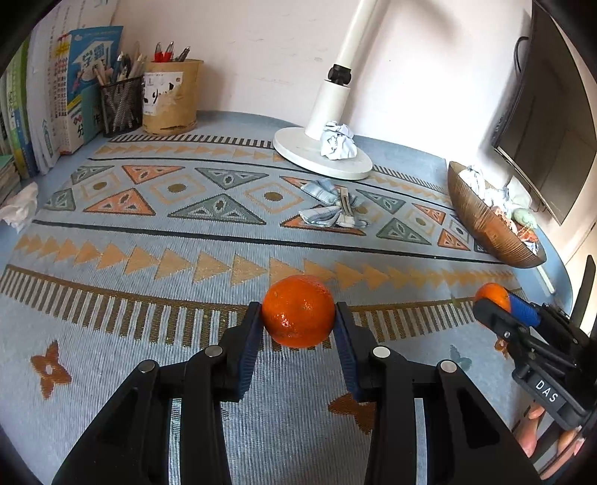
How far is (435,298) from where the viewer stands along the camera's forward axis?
7.33 inches

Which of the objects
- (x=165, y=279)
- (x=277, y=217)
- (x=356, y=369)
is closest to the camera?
(x=356, y=369)

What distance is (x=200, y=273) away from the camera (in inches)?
5.78

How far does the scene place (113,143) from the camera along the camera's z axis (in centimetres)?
24.2

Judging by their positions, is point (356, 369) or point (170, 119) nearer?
point (356, 369)

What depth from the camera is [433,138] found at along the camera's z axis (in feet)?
1.357

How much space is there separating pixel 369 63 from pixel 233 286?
42.9 centimetres

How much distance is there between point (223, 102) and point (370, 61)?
280 mm

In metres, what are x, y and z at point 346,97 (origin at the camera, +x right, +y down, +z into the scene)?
(0.077, -0.233, 0.291)

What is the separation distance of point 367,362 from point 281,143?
0.966 ft

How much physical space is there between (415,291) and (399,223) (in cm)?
10.2

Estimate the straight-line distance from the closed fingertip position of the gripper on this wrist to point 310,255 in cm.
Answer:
6.3

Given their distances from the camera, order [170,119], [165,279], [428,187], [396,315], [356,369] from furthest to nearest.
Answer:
[428,187] → [170,119] → [396,315] → [165,279] → [356,369]

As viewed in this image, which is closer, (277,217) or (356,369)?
(356,369)

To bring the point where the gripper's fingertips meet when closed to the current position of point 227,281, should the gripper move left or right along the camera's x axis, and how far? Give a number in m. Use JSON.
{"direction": "left", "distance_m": 0.046}

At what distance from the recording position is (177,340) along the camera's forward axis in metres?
0.112

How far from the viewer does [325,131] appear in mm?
279

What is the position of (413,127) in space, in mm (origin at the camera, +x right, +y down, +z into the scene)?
(254, -262, 397)

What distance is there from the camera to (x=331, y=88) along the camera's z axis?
10.85 inches

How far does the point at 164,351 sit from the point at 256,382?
55 millimetres

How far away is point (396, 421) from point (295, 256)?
144mm

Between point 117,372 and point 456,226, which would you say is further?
point 456,226

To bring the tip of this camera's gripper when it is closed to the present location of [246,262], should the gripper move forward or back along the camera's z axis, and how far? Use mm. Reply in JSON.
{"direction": "forward", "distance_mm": 33}

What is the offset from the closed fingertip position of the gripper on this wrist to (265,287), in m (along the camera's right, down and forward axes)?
(-0.020, -0.009, 0.023)

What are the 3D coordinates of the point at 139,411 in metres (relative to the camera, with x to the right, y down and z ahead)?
(-0.045, 0.047, 0.042)

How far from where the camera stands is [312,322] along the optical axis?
0.326 feet

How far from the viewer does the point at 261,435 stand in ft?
0.289
